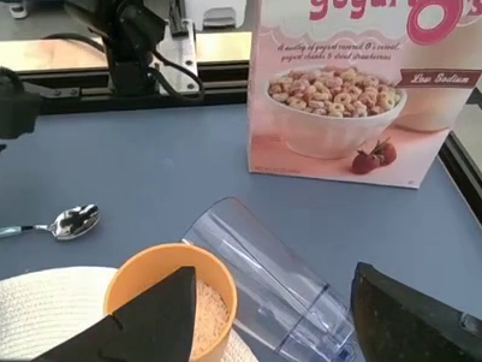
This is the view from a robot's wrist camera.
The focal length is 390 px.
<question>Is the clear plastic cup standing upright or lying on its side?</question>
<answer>Lying on its side</answer>
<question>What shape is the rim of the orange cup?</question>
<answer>Round</answer>
<question>What's the spacing between the jaw tips and the orange cup at <210, 314> in mm?</question>
<answer>159</answer>
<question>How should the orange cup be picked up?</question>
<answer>Grip it gently by its sides and keep it upright so that what's inside doesn't spill.</answer>
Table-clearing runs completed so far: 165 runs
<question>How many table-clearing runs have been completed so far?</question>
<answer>So far, 165 runs have been completed.</answer>
